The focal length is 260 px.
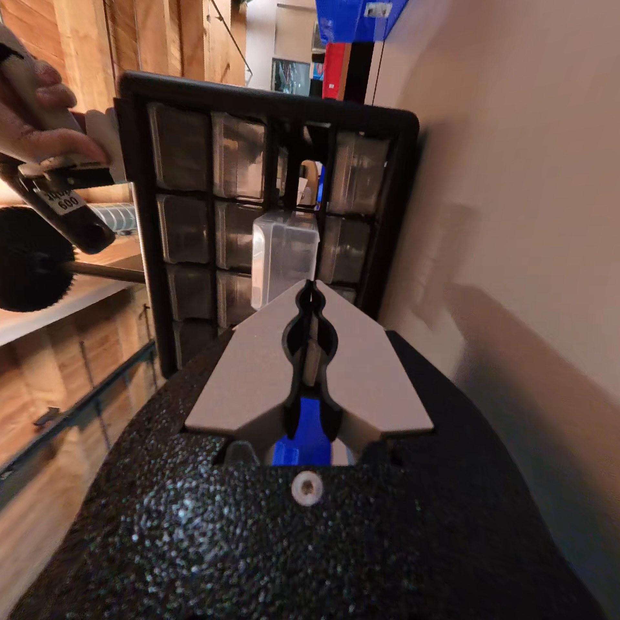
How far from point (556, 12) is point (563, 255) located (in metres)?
0.08

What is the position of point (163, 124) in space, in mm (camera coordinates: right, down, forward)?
(-106, -135, 189)

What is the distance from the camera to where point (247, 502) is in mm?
48

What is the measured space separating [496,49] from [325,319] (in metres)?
0.14

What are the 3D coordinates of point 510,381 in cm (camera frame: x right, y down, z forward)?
(6.2, 2.2, 8.0)

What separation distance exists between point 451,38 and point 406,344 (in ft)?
0.65

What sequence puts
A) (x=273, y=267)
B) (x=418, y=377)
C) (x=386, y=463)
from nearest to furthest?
(x=386, y=463), (x=418, y=377), (x=273, y=267)

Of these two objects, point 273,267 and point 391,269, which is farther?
point 391,269

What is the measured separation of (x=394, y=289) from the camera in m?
0.20

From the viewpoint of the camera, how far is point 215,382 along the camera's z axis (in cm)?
7.6

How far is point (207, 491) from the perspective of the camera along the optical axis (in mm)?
49

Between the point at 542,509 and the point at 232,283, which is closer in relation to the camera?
the point at 542,509

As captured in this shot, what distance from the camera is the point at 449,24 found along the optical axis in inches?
6.60

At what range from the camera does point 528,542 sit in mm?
47

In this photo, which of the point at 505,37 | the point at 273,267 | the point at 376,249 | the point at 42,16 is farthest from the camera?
the point at 42,16

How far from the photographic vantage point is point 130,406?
4230 mm

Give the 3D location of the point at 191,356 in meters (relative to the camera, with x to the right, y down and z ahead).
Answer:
(-0.127, 0.050, 0.279)

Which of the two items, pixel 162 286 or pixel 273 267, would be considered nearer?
pixel 273 267

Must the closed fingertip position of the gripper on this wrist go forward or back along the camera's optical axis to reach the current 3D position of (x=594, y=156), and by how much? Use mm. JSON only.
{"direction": "back", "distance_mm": 89}

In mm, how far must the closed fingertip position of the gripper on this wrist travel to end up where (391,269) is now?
97

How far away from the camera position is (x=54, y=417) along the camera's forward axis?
2648 millimetres

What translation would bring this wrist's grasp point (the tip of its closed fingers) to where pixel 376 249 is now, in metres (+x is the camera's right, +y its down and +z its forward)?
(0.054, -0.035, 0.060)

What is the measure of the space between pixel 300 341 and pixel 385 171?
0.527ft

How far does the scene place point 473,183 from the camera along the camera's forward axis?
4.49 inches

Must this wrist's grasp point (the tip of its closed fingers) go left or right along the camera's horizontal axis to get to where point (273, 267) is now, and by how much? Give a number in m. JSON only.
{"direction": "left", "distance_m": 0.024}

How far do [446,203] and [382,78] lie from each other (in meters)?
0.39

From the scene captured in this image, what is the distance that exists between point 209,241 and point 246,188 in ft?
0.18
